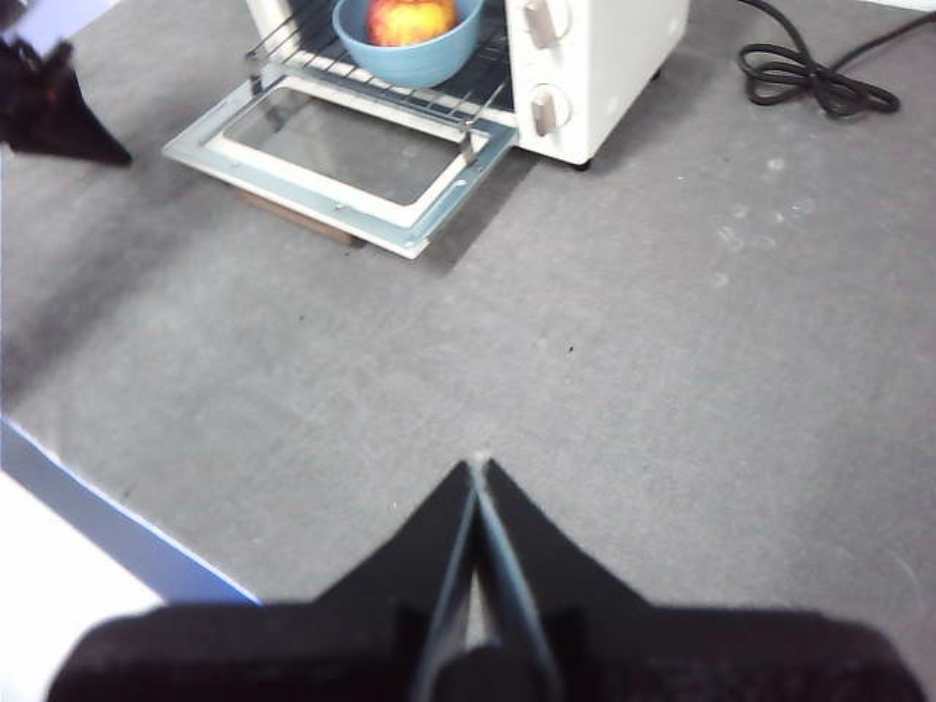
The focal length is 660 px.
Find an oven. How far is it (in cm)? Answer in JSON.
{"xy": [378, 160], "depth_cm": 63.3}
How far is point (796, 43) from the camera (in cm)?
59.9
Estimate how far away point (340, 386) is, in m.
0.493
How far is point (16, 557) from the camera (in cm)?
44.3
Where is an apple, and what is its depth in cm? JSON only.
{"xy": [398, 22], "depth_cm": 50.0}
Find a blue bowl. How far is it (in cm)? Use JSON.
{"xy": [424, 65], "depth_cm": 51.0}
